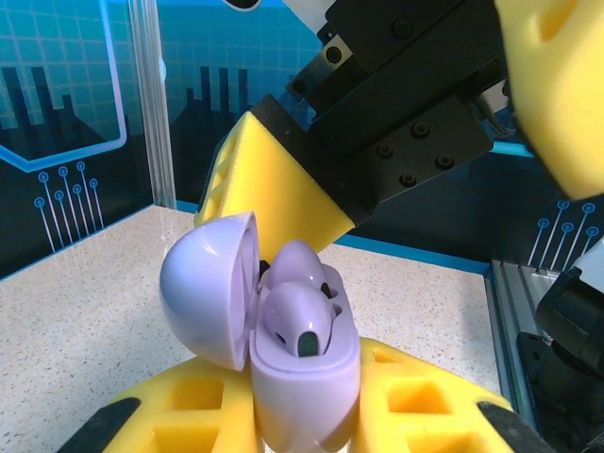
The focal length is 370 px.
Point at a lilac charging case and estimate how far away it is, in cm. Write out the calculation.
Pixel: (288, 316)
Edge pixels: (194, 230), (355, 420)
Apparent size = √((355 - 194)² + (420 - 230)²) = 249 px
True size ≈ 4.4 cm
Distance = focal length × true size / apparent size = 370 × 4.4 / 249 = 6.5 cm
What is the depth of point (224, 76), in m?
0.729
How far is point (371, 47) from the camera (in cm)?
11.4
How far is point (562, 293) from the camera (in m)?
0.349
